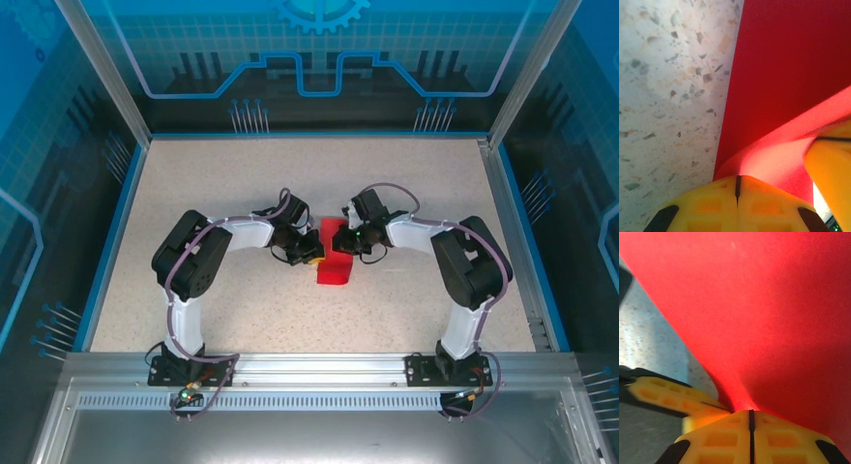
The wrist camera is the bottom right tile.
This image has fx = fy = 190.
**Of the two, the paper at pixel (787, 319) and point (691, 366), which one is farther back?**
point (691, 366)

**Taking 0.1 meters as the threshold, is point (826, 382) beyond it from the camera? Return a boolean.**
false

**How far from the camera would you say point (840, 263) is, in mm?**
approximately 67 millimeters

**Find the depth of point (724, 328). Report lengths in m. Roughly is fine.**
approximately 0.11 meters

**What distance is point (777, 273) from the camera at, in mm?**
approximately 85 millimeters

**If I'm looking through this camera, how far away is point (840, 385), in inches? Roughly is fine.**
approximately 3 inches

